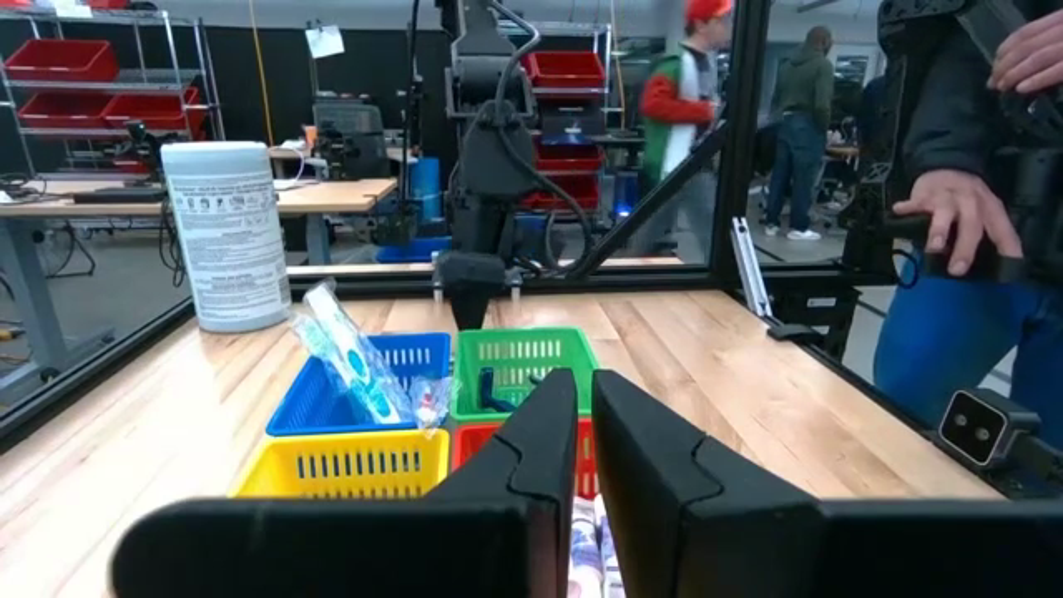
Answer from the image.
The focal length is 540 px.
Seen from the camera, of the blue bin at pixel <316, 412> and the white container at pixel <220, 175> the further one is the white container.
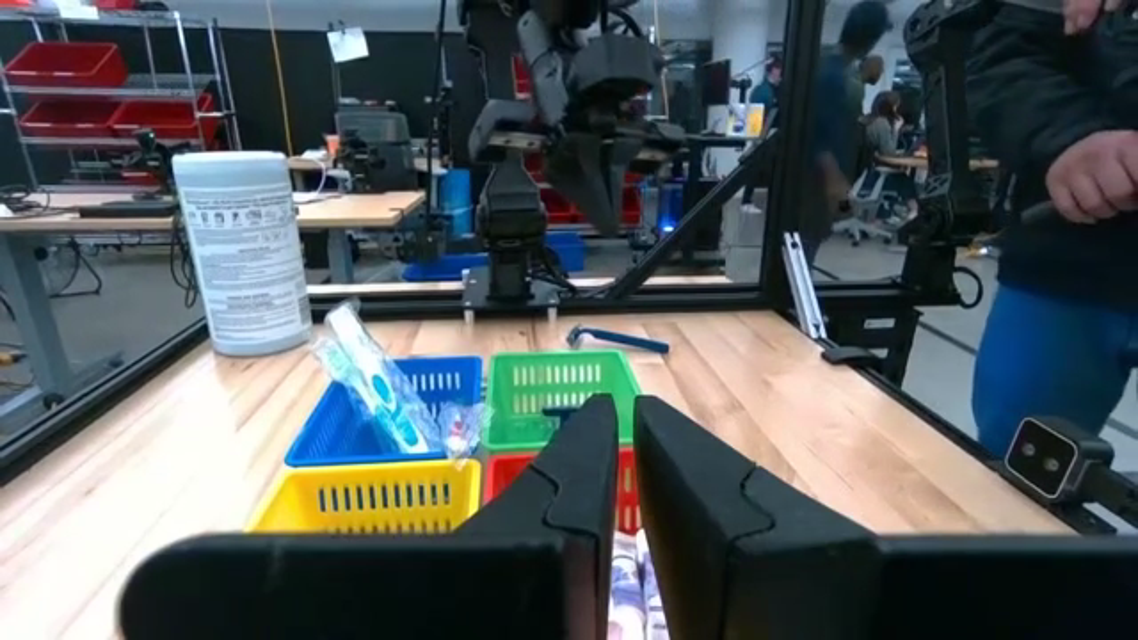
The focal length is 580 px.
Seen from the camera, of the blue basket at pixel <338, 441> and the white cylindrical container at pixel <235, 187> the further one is the white cylindrical container.
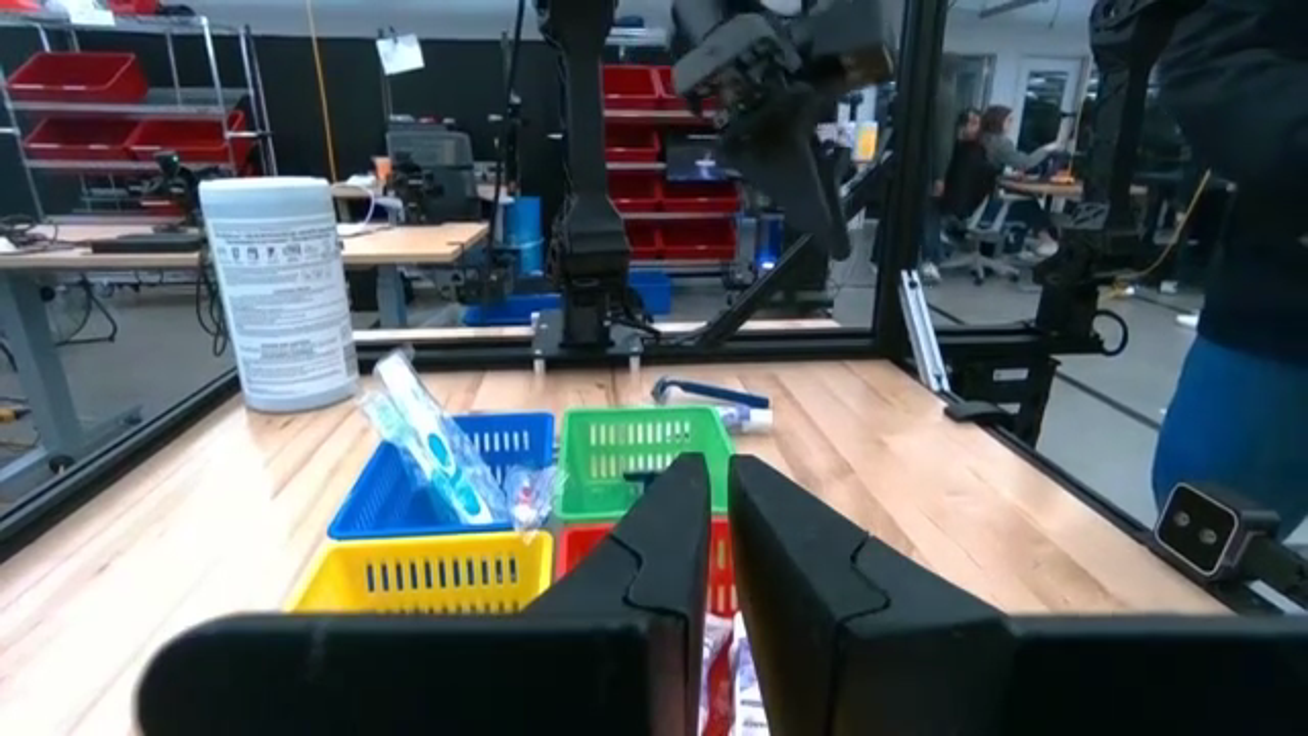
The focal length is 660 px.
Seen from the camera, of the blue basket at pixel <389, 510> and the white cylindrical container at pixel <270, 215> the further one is the white cylindrical container.
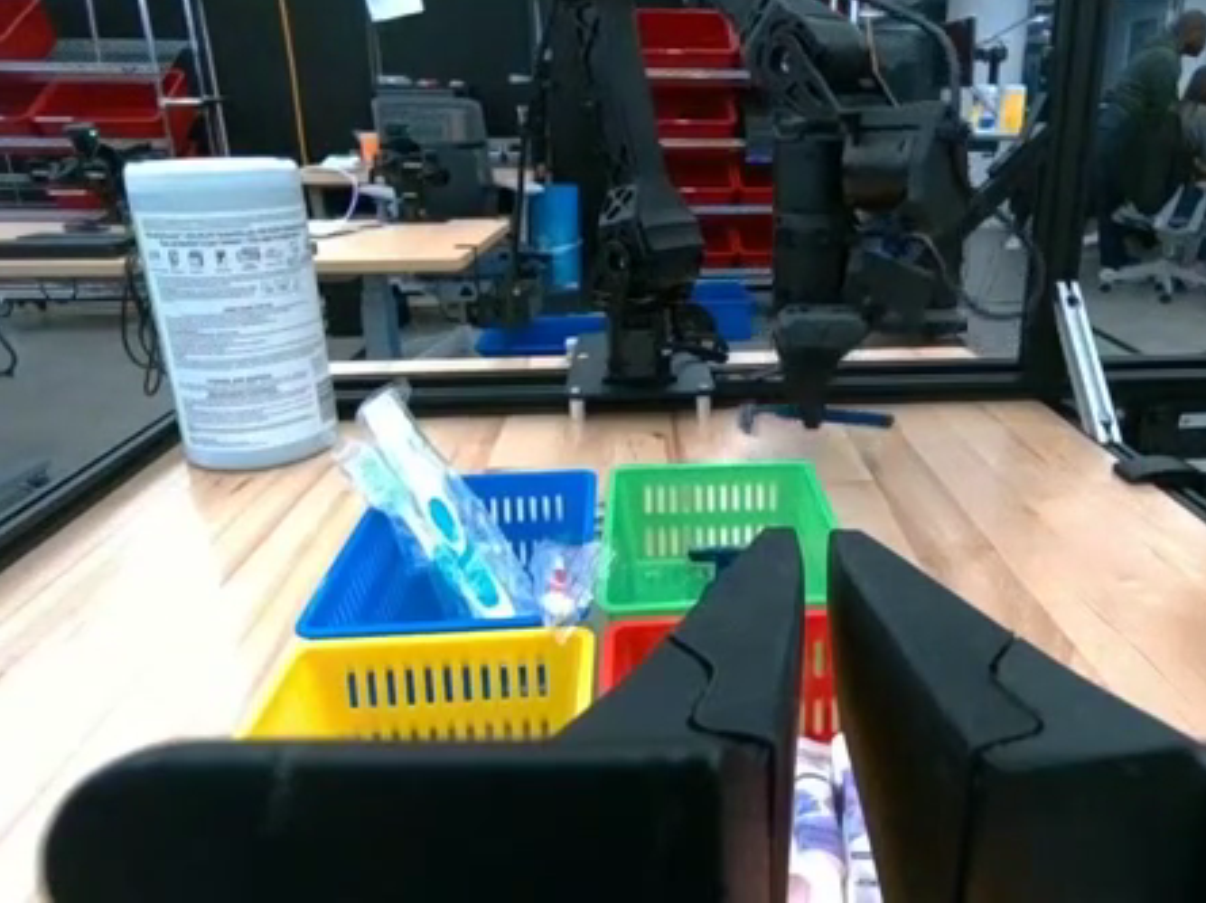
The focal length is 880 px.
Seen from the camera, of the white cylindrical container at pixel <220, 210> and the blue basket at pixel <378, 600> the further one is the white cylindrical container.
